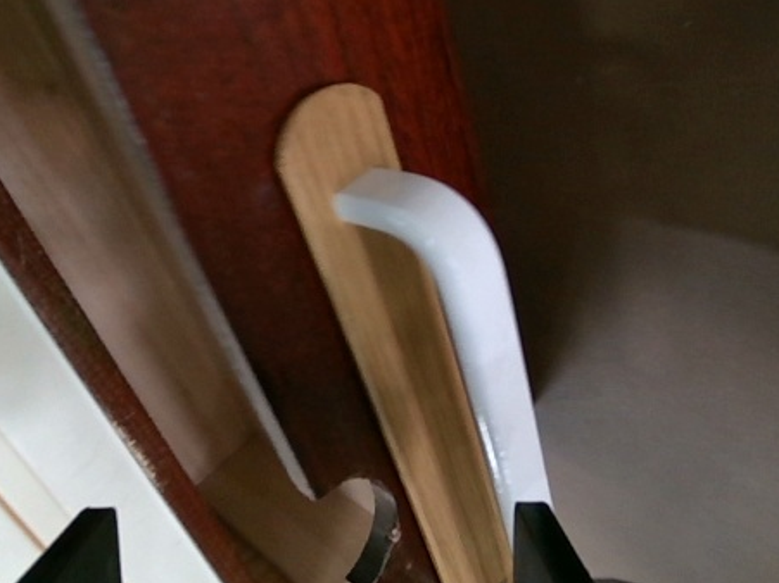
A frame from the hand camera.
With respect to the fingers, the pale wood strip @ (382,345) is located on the right.
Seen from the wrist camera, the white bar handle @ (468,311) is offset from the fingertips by 34 millimetres right.
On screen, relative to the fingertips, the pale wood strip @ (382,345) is higher.
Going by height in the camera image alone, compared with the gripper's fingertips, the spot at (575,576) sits lower.
